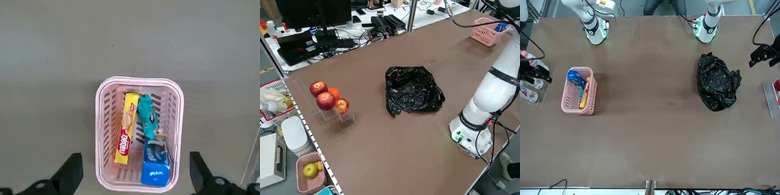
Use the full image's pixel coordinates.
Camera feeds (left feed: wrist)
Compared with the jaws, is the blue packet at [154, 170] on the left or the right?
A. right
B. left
A.

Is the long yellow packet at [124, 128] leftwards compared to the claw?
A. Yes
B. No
A.

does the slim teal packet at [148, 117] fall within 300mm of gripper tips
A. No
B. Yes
A.

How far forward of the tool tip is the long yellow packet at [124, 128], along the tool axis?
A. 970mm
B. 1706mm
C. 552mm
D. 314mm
D.

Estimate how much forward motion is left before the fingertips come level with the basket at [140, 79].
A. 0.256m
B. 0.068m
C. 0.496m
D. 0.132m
A.

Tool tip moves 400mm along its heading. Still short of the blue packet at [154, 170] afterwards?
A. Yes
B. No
B.

